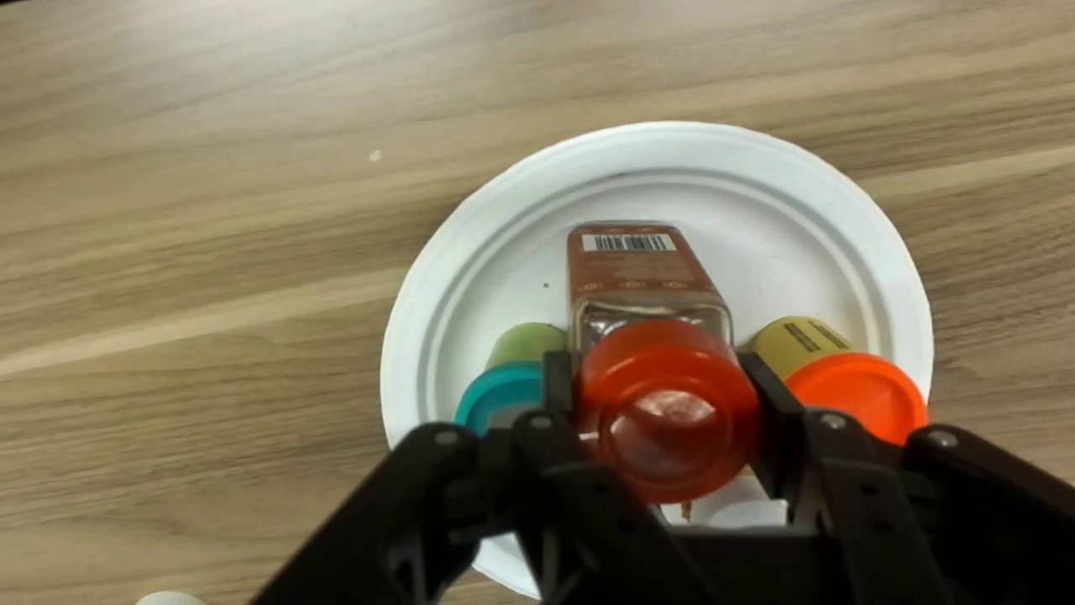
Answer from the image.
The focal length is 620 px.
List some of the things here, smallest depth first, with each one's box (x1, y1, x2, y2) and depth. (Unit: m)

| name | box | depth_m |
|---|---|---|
| container with orange lid | [567, 223, 758, 503] | 0.135 |
| container with teal lid | [455, 323, 567, 435] | 0.201 |
| container with orange lid | [751, 317, 927, 445] | 0.205 |
| white paper plate | [380, 122, 933, 597] | 0.236 |

